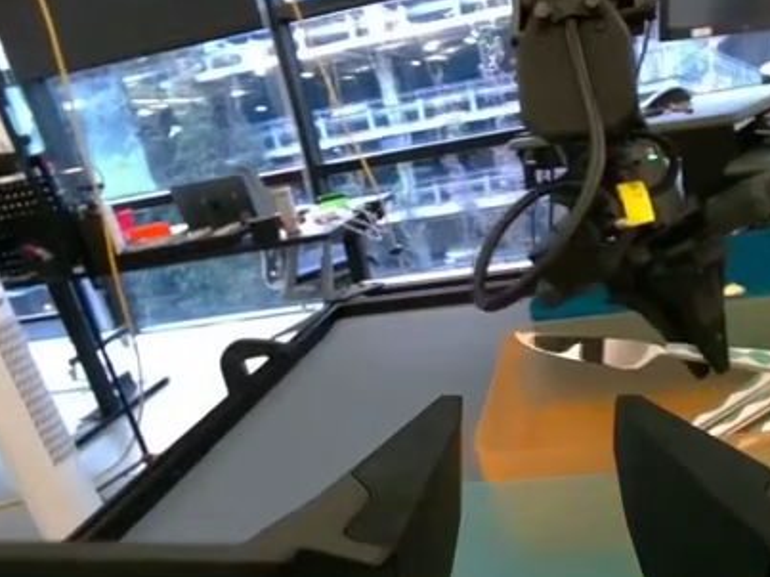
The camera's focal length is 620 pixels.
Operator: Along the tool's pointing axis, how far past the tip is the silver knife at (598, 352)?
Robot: 33.0 centimetres.
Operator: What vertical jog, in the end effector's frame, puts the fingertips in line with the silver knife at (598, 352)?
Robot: Down: 13.2 centimetres.
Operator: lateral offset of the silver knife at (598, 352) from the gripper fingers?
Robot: Right: 7.8 centimetres.
